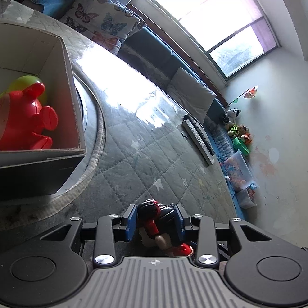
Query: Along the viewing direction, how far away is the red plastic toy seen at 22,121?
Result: 9.2 cm
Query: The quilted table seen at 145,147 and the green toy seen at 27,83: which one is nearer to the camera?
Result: The green toy
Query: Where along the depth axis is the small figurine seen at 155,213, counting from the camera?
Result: 14.6 cm
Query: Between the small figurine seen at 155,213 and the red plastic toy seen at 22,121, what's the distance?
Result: 12.8 cm
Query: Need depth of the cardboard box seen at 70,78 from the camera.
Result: 14.4 cm
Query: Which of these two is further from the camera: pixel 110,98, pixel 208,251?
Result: Pixel 110,98
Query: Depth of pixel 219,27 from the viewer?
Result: 204.5 cm
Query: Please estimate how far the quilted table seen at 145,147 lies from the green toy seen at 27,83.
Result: 21.8 cm
